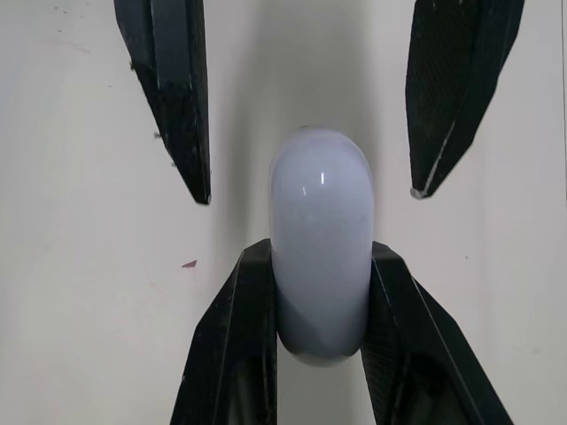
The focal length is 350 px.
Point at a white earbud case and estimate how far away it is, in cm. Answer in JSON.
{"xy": [320, 204], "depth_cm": 6.5}
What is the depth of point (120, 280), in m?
0.15
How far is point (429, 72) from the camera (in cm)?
8.1
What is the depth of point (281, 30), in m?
0.19
